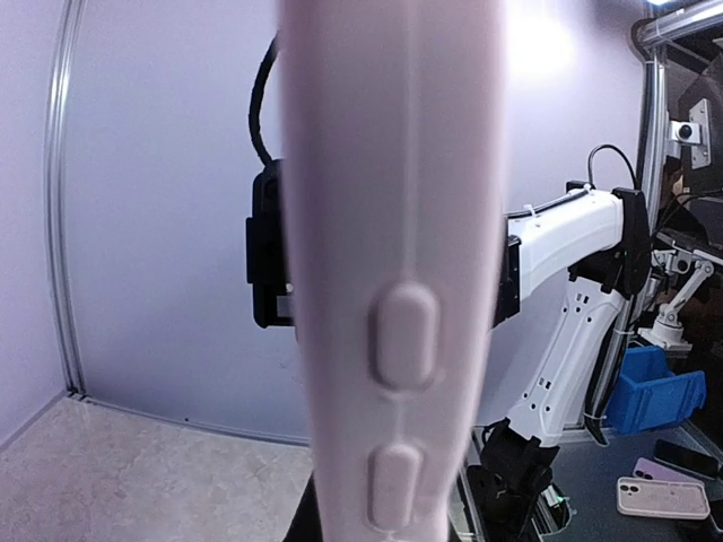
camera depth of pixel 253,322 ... 622 millimeters
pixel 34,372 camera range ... 534 millimeters
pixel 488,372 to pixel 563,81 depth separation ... 125 millimeters
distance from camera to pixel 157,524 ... 379 millimeters
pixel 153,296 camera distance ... 615 millimeters
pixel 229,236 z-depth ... 590 millimeters
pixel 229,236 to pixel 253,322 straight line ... 142 millimeters
